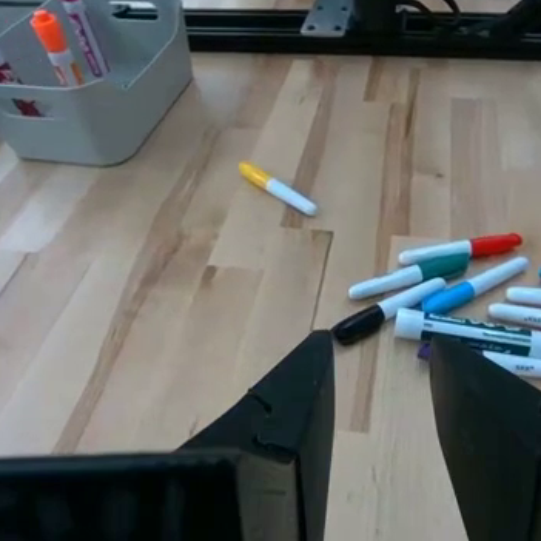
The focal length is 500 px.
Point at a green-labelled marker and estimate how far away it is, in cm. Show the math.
Pixel: (446, 265)
Endpoints: (350, 289), (469, 261)
Size in the image = sqrt((469 - 350)^2 + (289 - 261)^2) = 122 px
Actual size ≈ 8.4 cm
Distance from the camera = focal length * actual size / size in the image = 500 * 8.4 / 122 = 34.4 cm
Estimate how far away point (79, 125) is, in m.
0.410
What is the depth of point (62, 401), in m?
0.299
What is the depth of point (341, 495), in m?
0.257
